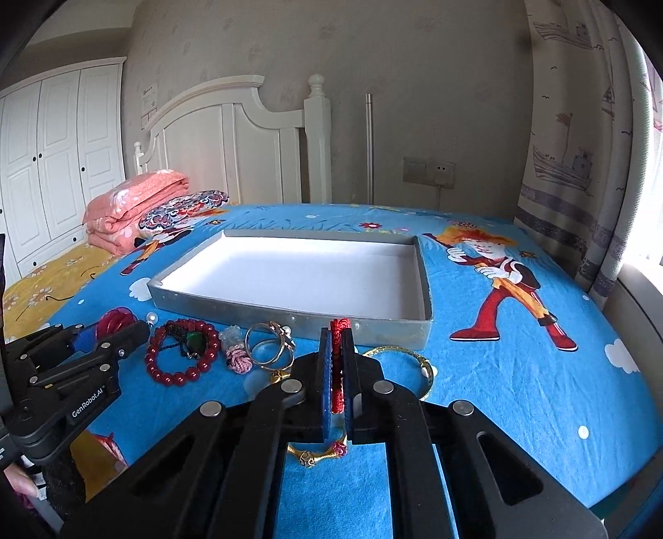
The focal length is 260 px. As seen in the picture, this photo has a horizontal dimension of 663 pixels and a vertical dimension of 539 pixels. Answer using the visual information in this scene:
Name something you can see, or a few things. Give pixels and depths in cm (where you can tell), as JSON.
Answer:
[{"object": "plain gold bangle", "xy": [414, 356]}, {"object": "red cord bracelet", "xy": [338, 327]}, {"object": "dark red bead bracelet", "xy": [182, 353]}, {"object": "curtain", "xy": [580, 166]}, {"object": "tray", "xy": [248, 309], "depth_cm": 20.5}]

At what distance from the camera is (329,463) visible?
117 millimetres

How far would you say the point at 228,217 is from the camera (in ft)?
1.730

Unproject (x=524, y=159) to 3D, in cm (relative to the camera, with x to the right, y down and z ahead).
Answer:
(62.3, -37.2, 59.6)

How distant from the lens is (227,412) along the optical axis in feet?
0.198

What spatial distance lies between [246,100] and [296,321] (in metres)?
1.046

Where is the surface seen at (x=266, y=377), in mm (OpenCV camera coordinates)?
(-50, 77, 176)

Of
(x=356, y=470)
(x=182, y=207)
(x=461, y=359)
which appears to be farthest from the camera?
(x=182, y=207)

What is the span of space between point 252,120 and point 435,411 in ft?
3.648

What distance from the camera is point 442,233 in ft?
1.371

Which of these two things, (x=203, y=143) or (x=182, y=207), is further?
(x=203, y=143)

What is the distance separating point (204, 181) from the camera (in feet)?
3.698

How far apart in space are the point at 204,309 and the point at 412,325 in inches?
7.31

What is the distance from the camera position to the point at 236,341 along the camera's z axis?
19.4 centimetres

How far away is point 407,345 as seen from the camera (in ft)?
0.627

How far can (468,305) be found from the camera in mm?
240

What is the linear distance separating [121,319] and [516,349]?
32.8 centimetres

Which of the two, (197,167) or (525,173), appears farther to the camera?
(197,167)
